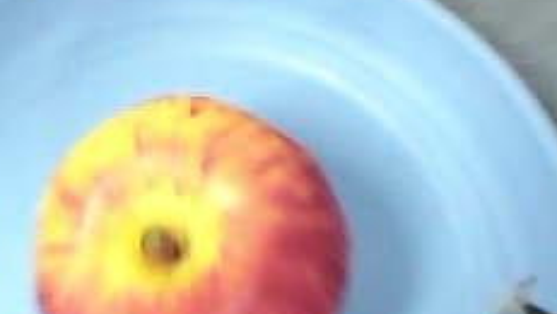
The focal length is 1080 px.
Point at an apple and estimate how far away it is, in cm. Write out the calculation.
Pixel: (191, 262)
Opposite edges: (42, 206), (339, 305)
Apparent size = sqrt((339 - 42)^2 + (305 - 206)^2) = 313 px
Actual size ≈ 6.7 cm
Depth = focal length * actual size / apparent size = 1080 * 6.7 / 313 = 23.1 cm
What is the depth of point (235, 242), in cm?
21.5
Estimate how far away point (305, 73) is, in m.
0.308
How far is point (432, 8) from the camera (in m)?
0.285
